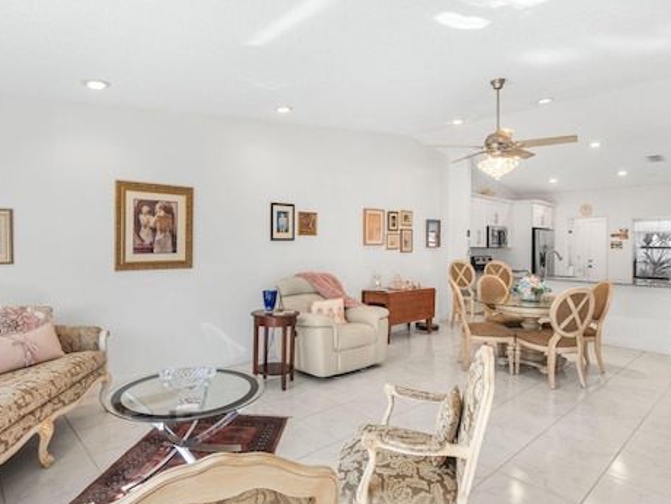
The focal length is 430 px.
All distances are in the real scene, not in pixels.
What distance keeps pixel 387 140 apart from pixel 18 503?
548cm

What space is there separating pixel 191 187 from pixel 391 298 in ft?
9.46

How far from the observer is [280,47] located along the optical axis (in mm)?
2928

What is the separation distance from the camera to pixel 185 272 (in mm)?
4413

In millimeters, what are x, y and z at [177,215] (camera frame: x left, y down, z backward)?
(1601, -366, -4337)

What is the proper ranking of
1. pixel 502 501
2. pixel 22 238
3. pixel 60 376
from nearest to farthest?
pixel 502 501, pixel 60 376, pixel 22 238

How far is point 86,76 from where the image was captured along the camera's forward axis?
3238 millimetres

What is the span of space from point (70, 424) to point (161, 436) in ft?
2.66

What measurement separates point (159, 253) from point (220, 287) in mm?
736

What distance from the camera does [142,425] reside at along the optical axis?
10.5 feet

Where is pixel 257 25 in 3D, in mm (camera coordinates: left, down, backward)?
(473, -1363, -2622)

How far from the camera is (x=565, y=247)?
9293mm

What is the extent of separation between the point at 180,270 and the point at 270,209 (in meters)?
1.24

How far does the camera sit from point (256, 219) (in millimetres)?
4878

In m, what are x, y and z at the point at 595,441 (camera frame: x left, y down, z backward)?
(-1.82, 1.33, -3.02)

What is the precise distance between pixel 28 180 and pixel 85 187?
42cm

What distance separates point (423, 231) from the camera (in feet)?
22.4

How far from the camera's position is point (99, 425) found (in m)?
3.24

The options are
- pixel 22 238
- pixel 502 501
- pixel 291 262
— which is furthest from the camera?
pixel 291 262

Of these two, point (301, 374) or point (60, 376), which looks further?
point (301, 374)

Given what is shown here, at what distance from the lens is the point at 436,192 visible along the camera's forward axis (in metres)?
7.00

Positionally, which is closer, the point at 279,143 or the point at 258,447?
the point at 258,447
